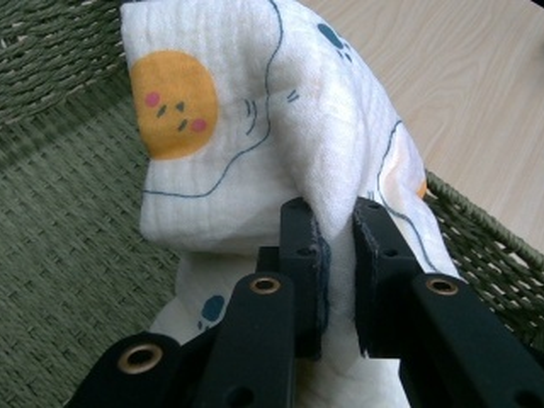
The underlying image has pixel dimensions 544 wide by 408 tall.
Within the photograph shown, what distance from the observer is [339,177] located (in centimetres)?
9.1

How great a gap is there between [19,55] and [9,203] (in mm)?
104

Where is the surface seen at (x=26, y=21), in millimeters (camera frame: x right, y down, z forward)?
(-163, -122, 254)

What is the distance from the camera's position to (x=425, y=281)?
0.228 feet

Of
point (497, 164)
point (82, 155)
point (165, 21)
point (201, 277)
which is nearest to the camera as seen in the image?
point (165, 21)

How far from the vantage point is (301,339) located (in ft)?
0.254

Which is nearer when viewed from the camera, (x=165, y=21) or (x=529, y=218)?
(x=165, y=21)

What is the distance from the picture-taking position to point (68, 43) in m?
0.284

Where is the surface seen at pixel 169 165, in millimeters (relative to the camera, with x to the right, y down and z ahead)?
(-34, -13, 126)

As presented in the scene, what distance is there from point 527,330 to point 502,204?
0.162 meters

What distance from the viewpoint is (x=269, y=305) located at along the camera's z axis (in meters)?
0.065

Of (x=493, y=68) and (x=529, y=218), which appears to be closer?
(x=529, y=218)

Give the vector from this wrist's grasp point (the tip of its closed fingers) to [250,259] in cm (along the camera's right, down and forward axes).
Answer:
(-2.5, 1.3, 1.8)

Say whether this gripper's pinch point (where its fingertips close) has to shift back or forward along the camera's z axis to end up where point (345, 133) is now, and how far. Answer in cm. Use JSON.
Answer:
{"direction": "back", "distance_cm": 2.0}

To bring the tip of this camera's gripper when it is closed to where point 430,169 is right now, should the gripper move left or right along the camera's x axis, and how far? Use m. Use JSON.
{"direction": "right", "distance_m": 0.136}

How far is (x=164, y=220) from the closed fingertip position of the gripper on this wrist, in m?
0.053

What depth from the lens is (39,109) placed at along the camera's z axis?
30.4 cm

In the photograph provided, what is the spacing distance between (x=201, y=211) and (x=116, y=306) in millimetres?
167

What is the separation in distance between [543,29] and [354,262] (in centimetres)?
60.8

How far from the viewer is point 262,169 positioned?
111 mm

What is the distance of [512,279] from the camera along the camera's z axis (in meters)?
0.194

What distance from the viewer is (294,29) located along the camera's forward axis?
96mm

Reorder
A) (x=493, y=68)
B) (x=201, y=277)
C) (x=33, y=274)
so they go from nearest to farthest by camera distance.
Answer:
(x=201, y=277)
(x=33, y=274)
(x=493, y=68)

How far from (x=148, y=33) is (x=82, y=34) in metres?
0.215

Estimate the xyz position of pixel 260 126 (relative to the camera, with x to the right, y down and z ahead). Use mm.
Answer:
(-3, -23, 109)

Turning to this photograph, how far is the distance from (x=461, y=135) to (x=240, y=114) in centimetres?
33.6

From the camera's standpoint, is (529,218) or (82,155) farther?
(529,218)
